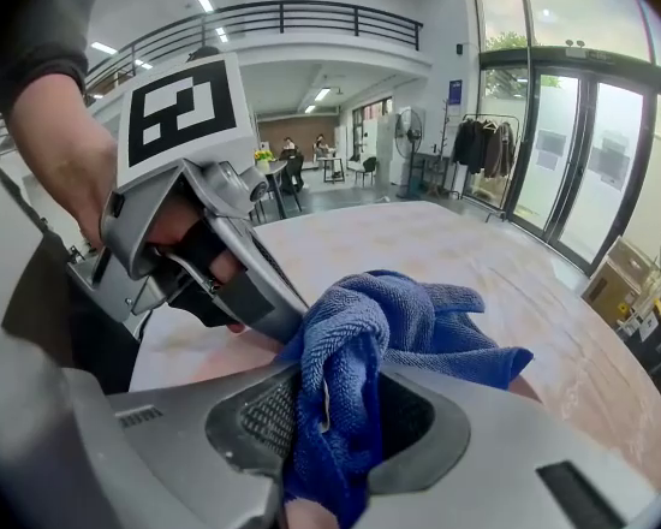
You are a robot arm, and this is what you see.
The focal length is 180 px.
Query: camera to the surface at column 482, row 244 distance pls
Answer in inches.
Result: 10.5 inches.
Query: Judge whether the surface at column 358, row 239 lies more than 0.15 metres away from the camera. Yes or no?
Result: Yes.
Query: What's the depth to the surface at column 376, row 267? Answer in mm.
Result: 233 millimetres.
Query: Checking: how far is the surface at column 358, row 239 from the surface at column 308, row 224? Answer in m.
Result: 0.110 metres.
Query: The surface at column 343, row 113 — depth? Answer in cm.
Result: 455.2 centimetres.
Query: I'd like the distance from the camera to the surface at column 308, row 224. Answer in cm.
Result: 34.3 centimetres.
